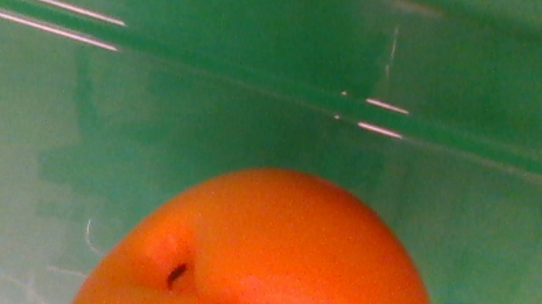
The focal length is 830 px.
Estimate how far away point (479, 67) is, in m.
0.216
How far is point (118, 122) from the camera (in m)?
0.211
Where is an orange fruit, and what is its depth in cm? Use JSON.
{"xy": [265, 263], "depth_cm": 12.5}
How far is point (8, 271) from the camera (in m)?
0.211
